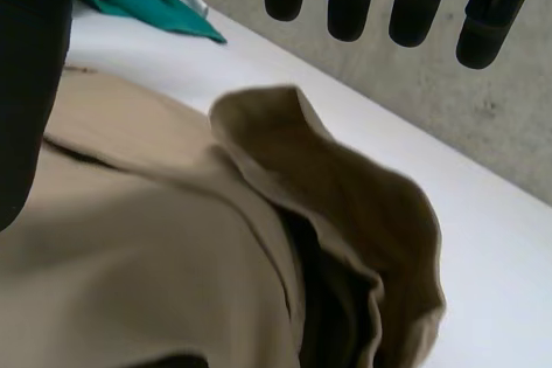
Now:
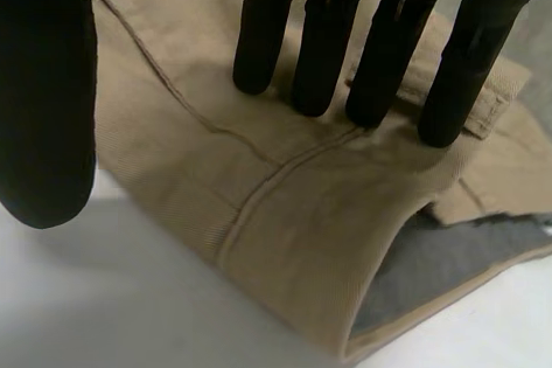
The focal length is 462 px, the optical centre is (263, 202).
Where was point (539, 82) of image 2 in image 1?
[407, 89]
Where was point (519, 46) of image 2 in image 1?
[383, 62]
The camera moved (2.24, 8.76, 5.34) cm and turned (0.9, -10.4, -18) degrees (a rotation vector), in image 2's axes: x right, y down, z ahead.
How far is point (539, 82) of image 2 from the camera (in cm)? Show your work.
In image 1: (407, 89)
Lens distortion: small
Corrected for the turn = (407, 89) rotated by (-0.9, 10.4, 18) degrees = (534, 155)
Disparity in y = 155 - 82 = 73 px
Pixels from centre = 155 - 202 = -47 px
Depth = (focal length · move down - pixels from centre · move ahead) / disparity = (462 · 8.76 - (-47) · 5.34) / 73 = (4047.12 - (-250.98)) / 73 = 4298.1 / 73 = 58.9 cm
